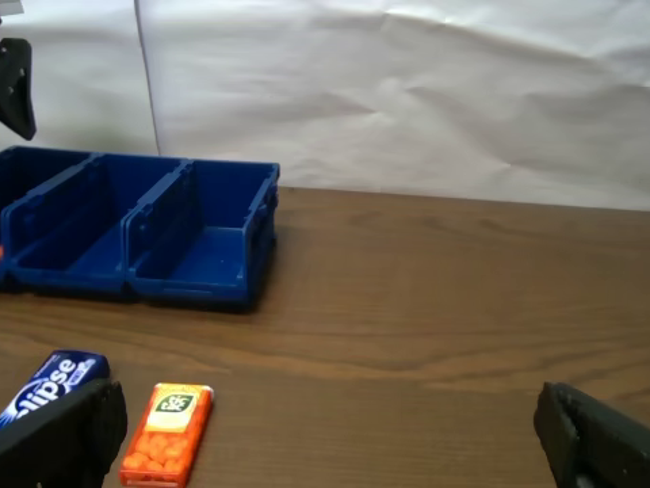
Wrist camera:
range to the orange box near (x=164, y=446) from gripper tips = 20.1cm
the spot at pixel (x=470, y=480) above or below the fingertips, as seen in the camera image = below
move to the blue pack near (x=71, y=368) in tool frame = left by 17.4cm, down by 13.0cm, forward by 13.9cm
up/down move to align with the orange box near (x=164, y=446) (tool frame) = down by 14.6cm
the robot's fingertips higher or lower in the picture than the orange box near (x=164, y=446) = higher
